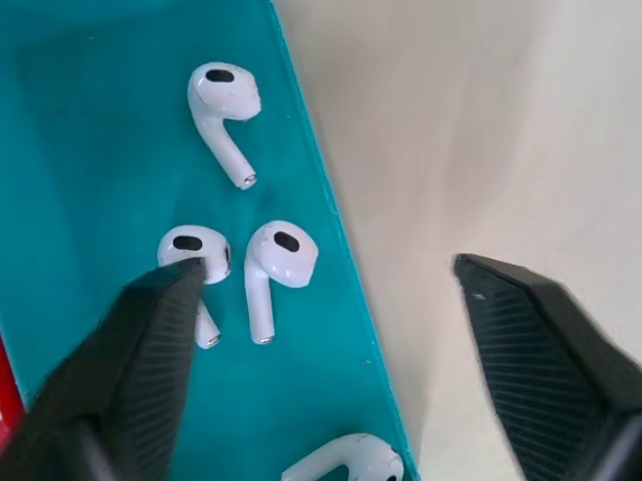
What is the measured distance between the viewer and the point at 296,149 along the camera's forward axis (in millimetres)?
146

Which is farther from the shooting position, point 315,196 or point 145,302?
point 315,196

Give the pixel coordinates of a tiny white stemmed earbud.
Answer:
(195,251)

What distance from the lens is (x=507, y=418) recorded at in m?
0.082

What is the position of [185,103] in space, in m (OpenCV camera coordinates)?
(-0.045, -0.045, 0.144)

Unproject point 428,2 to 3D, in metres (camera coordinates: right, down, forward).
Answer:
(0.036, -0.080, 0.147)

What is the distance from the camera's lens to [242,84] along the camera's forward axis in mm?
134

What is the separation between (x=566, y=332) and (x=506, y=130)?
4.05 inches

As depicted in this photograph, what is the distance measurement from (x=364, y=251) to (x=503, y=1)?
0.096 metres

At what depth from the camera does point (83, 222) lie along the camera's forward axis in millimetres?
141

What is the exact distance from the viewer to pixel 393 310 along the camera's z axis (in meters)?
0.154

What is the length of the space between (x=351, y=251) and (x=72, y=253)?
0.295ft

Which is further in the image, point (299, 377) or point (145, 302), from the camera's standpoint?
point (299, 377)

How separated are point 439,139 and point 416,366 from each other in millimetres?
78

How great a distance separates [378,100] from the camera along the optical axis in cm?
14.9

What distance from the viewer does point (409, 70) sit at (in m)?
0.149

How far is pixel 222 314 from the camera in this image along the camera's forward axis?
150mm
